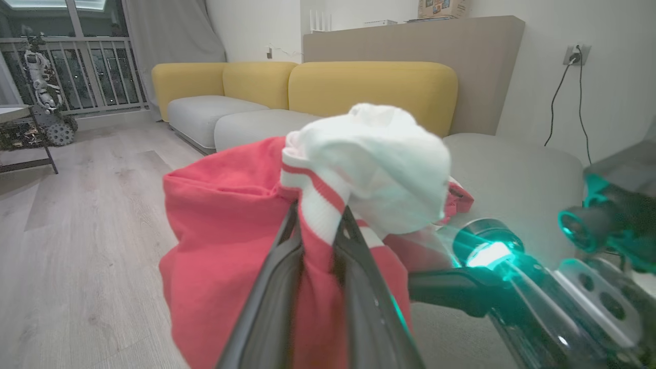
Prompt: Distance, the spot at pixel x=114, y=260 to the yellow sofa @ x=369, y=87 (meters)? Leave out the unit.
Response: 1.37

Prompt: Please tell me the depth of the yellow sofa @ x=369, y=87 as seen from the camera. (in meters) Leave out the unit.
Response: 1.36

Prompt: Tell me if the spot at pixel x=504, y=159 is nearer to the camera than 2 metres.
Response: Yes.

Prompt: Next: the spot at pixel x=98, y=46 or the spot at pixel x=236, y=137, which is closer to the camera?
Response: spot at pixel x=236, y=137

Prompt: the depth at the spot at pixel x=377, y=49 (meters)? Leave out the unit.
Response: 1.58

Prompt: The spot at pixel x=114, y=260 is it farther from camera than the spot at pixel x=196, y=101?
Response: No.

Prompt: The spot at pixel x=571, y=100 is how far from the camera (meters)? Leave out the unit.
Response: 1.15

